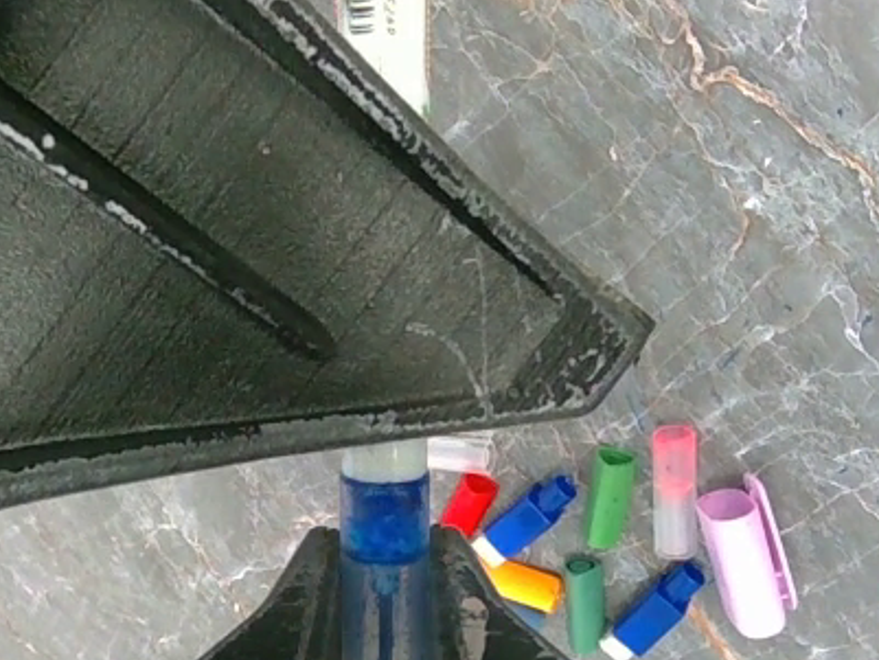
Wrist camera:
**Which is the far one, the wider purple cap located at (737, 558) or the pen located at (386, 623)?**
The wider purple cap, by depth.

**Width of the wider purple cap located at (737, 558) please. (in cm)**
Around 2.0 cm, I'd say.

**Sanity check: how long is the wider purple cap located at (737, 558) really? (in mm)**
Approximately 43 mm.

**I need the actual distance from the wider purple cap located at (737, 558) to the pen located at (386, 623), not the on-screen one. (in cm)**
Looks like 17.0 cm.

